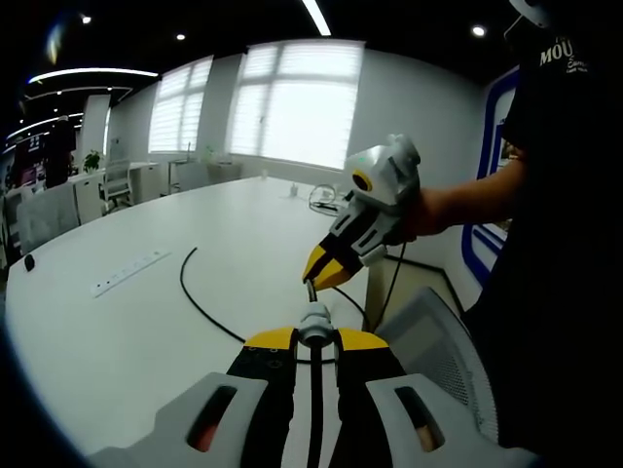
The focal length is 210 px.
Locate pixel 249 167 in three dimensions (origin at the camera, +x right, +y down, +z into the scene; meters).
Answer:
(-0.882, -0.927, 2.579)

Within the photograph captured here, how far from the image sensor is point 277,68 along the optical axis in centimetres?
202.9

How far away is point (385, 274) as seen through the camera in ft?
7.135

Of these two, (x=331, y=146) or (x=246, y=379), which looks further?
(x=331, y=146)

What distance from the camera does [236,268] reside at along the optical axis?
536 millimetres

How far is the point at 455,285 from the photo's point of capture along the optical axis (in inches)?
74.53

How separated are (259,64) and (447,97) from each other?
8.125ft

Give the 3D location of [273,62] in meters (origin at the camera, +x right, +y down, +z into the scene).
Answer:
(-0.566, -2.339, 2.010)

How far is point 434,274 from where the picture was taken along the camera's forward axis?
228.3cm

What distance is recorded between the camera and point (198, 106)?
2.476 m

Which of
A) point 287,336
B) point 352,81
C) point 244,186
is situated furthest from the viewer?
point 352,81

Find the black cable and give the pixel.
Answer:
[203, 312]

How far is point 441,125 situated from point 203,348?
2.590 metres

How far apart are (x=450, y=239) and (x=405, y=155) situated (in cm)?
255.2

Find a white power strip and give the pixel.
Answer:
[129, 274]

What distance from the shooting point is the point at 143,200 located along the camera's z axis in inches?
96.98

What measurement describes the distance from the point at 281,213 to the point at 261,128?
1.928 metres

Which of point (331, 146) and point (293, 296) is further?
point (331, 146)

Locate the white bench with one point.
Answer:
[118, 342]

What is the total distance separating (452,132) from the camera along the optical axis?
1.707 metres

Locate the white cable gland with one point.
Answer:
(313, 319)
